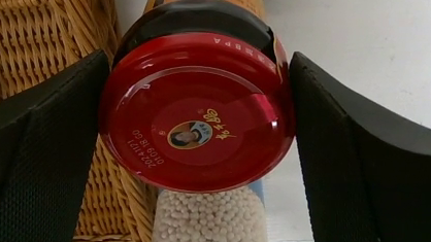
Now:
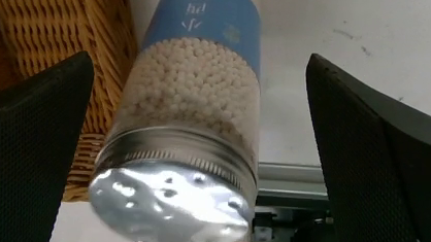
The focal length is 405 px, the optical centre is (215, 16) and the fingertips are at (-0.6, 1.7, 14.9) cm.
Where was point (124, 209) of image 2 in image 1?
out of view
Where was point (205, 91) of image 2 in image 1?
[224, 230]
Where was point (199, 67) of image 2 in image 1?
[216, 206]
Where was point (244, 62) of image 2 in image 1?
[251, 191]
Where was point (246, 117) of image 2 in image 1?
out of view
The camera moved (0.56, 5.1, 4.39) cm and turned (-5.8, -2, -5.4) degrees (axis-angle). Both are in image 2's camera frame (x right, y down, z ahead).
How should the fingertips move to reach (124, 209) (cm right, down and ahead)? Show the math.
Match in image 1: out of view, so can't triangulate
Depth ~ 13.5 cm
Right of the camera = (x - centre x) * depth / focal length = (124 - 215) * 13.5 / 405 = -3.0 cm
Down from the camera = (y - centre y) * depth / focal length = (209 - 16) * 13.5 / 405 = 6.4 cm
Offset = (right, down, depth) - fingertips = (-3.0, 6.4, 13.5) - (-0.6, 1.7, 14.9) = (-2.4, 4.7, -1.4) cm
Between the fingers? no
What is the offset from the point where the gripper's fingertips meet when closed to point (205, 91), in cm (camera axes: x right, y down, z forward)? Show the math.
Match in image 1: (224, 230)
Lens distortion: small
Corrected for the turn = (224, 230) rotated by (5.8, 2, 5.4) degrees = (220, 181)
Shift in y = 181 - 91 = 90 px
Pixels from centre = 181 - 16 = 165 px
Depth = (focal length * move down - pixels from centre * move ahead) / shift = (405 * 5.1 - 165 * 4.39) / 90 = (2065.5 - 724.35) / 90 = 1341.15 / 90 = 14.9 cm
Right of the camera = (x - centre x) * depth / focal length = (205 - 215) * 14.9 / 405 = -0.4 cm
Down from the camera = (y - centre y) * depth / focal length = (91 - 16) * 14.9 / 405 = 2.8 cm
Offset = (right, down, depth) - fingertips = (-0.4, 2.8, 14.9) - (-0.6, 1.7, 14.9) = (0.2, 1.1, 0.0) cm
Between the fingers? yes
